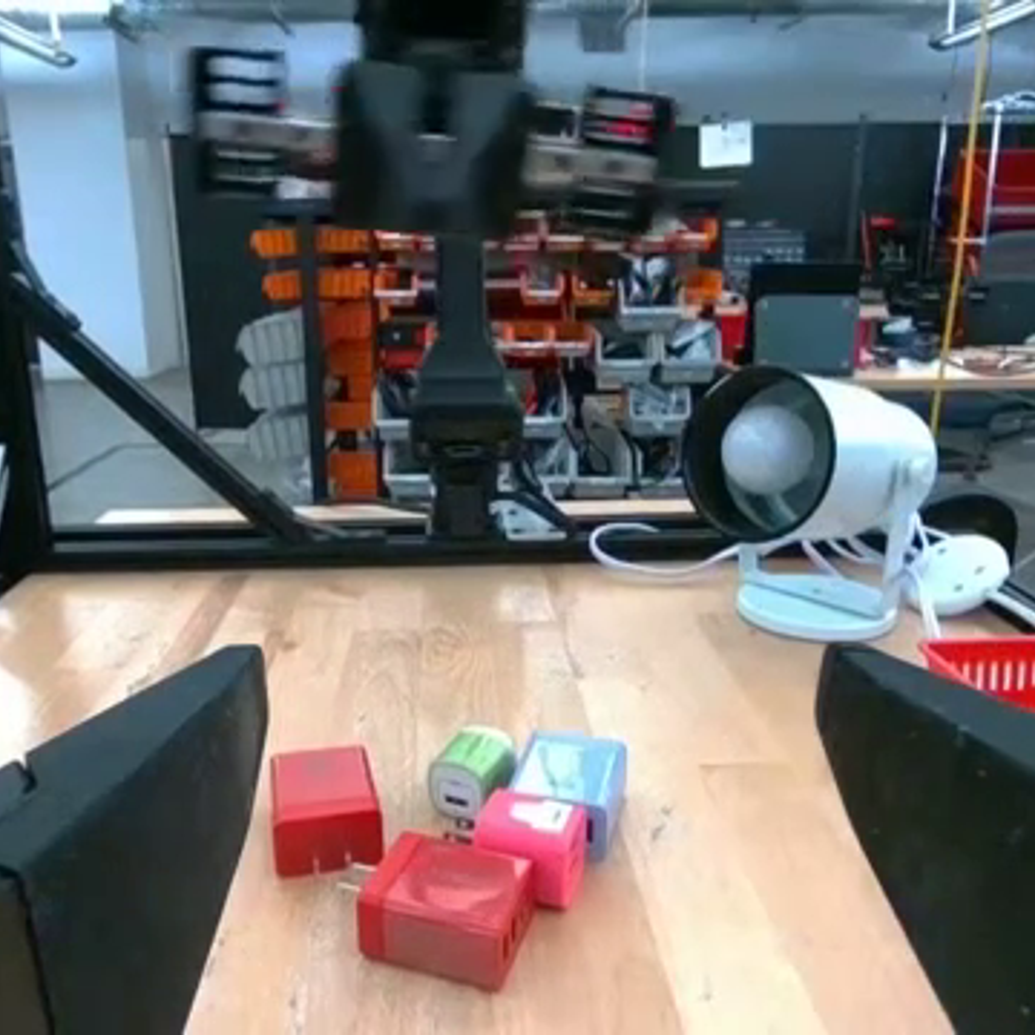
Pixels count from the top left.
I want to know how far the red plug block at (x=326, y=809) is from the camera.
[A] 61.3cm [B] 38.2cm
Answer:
B
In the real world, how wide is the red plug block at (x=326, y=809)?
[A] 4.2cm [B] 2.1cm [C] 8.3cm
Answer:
A
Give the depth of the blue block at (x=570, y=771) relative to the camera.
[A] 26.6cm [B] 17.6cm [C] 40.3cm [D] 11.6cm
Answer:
C
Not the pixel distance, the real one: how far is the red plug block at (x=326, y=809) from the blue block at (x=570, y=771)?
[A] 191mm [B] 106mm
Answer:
B
